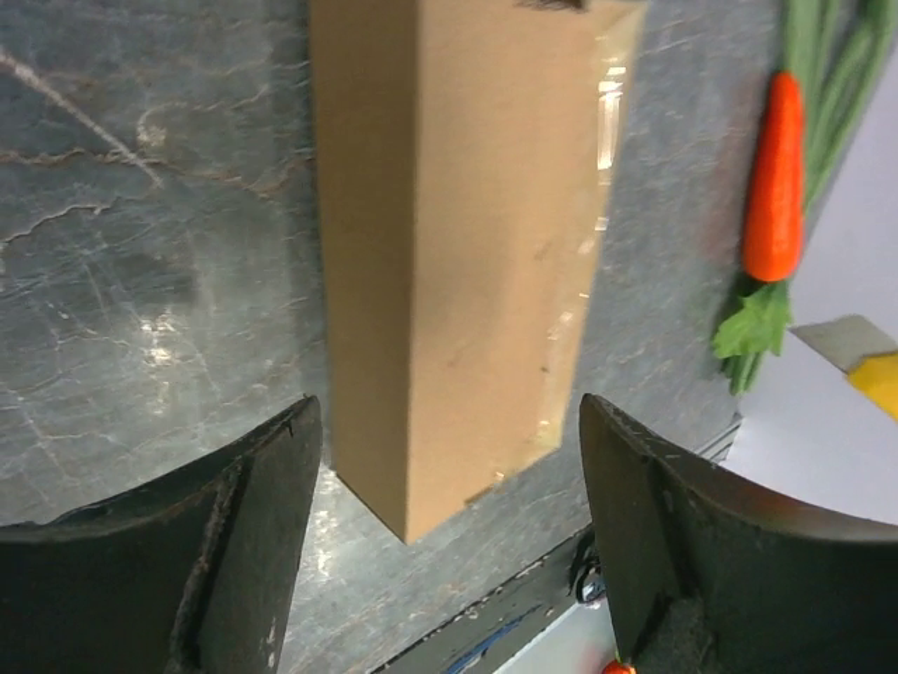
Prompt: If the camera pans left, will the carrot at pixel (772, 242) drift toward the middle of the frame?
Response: no

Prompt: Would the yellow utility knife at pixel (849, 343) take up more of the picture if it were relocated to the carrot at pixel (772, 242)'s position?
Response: no

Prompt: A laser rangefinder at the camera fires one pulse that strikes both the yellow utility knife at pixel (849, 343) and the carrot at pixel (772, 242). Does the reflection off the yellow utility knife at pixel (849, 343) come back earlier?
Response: yes

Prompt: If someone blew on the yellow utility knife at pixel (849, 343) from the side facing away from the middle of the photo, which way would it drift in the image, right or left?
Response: left

